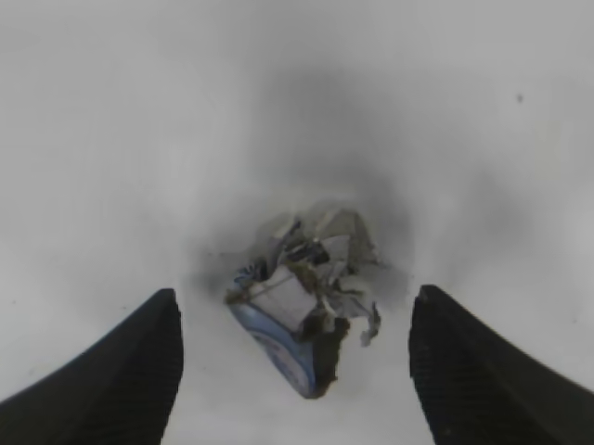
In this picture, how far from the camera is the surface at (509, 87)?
0.107 m

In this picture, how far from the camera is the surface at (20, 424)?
0.064 m

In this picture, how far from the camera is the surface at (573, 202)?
0.119 m

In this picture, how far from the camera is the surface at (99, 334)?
0.136 m

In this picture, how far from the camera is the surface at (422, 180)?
0.116 m

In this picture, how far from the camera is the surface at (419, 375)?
0.112 m

